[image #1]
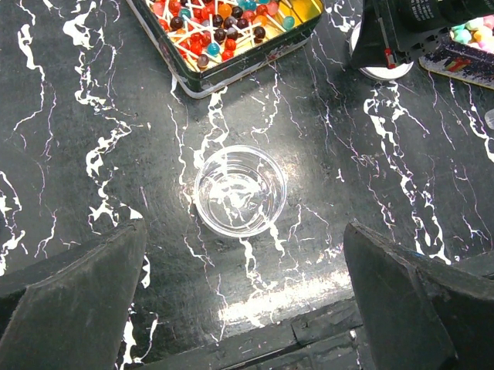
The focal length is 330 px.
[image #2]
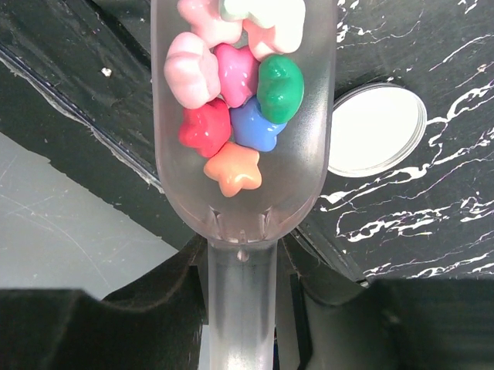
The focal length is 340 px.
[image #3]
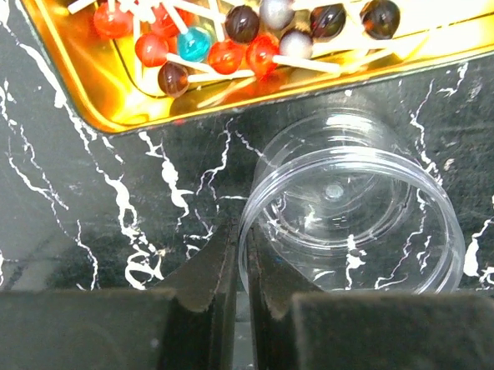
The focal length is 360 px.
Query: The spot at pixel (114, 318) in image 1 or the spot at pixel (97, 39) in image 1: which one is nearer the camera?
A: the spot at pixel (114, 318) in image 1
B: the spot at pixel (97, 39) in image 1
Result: A: the spot at pixel (114, 318) in image 1
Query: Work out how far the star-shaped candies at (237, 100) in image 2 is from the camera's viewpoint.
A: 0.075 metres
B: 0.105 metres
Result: B: 0.105 metres
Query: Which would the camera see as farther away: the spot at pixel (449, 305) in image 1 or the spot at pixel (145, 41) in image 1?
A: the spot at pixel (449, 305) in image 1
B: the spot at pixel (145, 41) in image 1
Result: B: the spot at pixel (145, 41) in image 1
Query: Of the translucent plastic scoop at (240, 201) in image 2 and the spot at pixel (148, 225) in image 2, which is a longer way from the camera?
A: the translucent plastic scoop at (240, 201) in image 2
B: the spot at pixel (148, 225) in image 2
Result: B: the spot at pixel (148, 225) in image 2
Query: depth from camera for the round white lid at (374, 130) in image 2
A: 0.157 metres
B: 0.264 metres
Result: B: 0.264 metres
